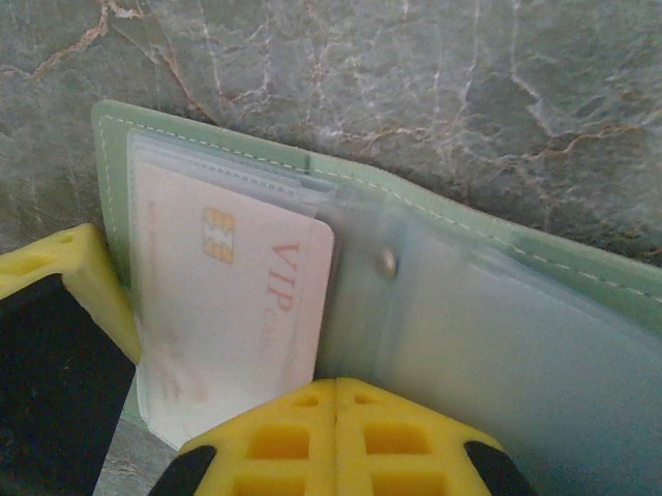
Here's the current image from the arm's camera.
[INFO] measured depth of the wallet at 515,330: 0.074 metres
[INFO] sideways alignment to the wallet at 515,330: right 0.033 metres
[INFO] depth reading for the pale credit card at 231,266: 0.095 metres
[INFO] lateral gap from the jaws to the pale credit card: left 0.025 metres
